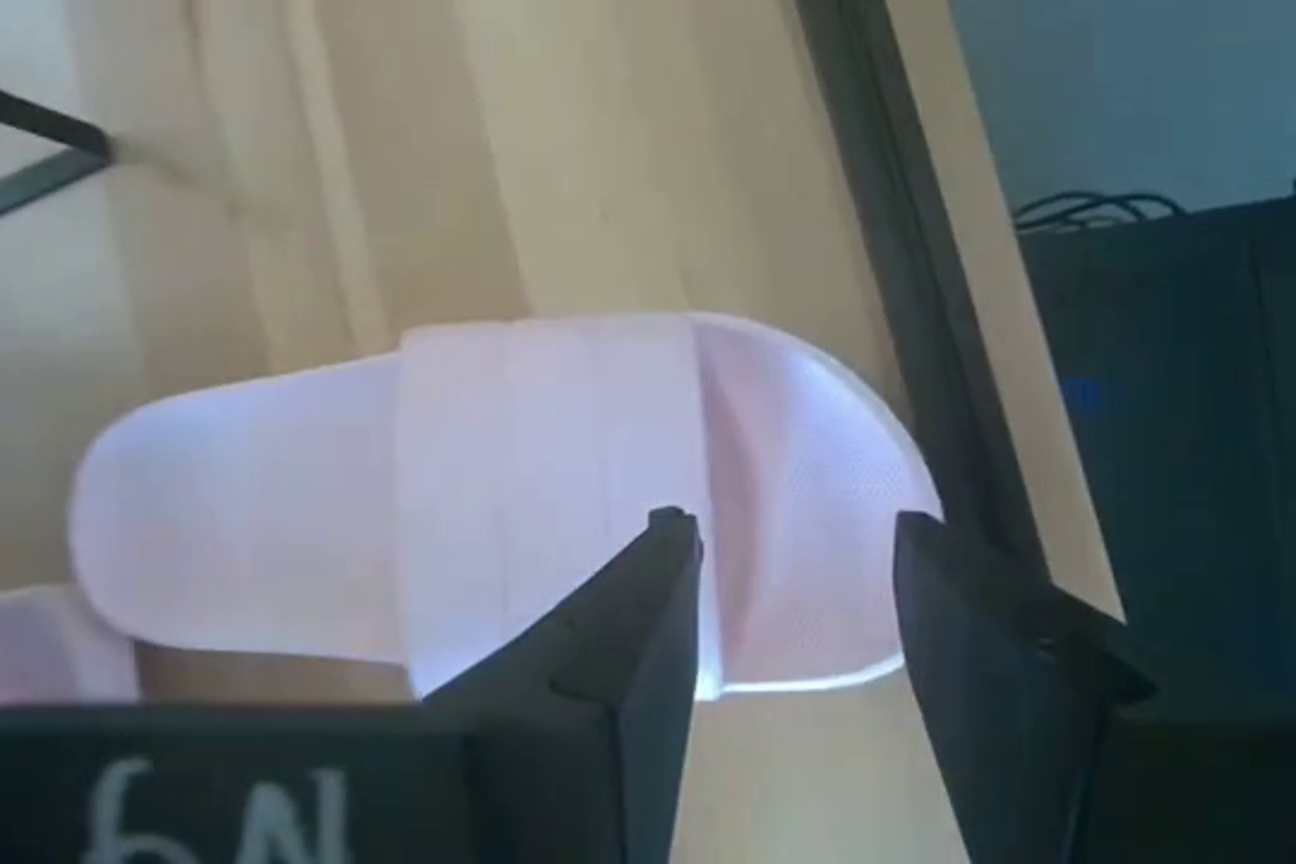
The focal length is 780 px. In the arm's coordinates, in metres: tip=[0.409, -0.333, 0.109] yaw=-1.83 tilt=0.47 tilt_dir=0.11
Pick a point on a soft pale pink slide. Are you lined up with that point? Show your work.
Soft pale pink slide: pixel (356, 512)
Spot straight below the gripper: (807, 529)
Gap right in the image ≈ -0.129 m
Gap up in the image ≈ 0.002 m
Image right, in the arm's axes = (cos(yaw), sin(yaw)) = (cos(-1.83), sin(-1.83)) = (-0.256, -0.967)
Image up, in the arm's axes = (-sin(yaw), cos(yaw)) = (0.967, -0.256)
Move = gap right × image right + gap up × image up = -0.129 × (-0.256, -0.967) + 0.002 × (0.967, -0.256) = (0.035, 0.124) m
Target = tip + move = (0.409, -0.333) + (0.035, 0.124) = (0.444, -0.209) m
Distance to move = √(0.035² + 0.124²) = 0.129 m
Lined up (within 0.02 m)? 0.129 ≥ 0.02, so no
